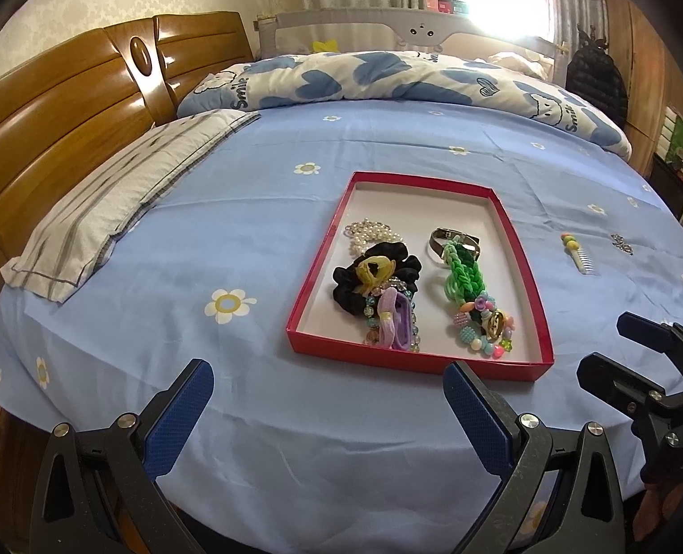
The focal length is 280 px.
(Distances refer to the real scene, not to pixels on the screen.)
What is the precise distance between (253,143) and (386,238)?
460 millimetres

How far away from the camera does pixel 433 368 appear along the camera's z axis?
0.184 m

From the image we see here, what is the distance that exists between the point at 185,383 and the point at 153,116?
1105mm

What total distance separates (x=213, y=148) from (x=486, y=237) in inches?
24.94

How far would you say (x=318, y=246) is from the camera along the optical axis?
30.5cm

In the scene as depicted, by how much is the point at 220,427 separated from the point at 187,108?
0.998m

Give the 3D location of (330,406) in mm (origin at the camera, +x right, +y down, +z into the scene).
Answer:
(-7, 91, 179)

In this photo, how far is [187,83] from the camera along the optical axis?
0.835 metres

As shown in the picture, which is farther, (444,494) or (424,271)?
(424,271)

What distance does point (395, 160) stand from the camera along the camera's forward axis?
464 mm

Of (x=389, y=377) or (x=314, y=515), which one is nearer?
(x=314, y=515)

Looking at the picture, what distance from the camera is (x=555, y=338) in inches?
8.01

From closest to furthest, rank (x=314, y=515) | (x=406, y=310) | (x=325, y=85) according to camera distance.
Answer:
(x=314, y=515), (x=406, y=310), (x=325, y=85)

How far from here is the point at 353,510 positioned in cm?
13.0

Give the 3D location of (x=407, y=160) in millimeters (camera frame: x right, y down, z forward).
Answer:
(123, -214, 467)

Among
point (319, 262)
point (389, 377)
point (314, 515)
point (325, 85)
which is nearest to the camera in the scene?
point (314, 515)

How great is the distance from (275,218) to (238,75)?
2.746 ft

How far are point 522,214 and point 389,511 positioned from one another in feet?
1.356

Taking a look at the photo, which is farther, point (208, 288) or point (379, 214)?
point (379, 214)

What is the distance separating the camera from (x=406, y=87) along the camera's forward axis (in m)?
0.753

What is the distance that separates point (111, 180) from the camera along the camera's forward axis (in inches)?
15.96

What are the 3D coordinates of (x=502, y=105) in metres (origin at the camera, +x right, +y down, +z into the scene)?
(0.576, -0.607, 0.710)

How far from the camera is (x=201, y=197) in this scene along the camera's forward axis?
1.362 ft
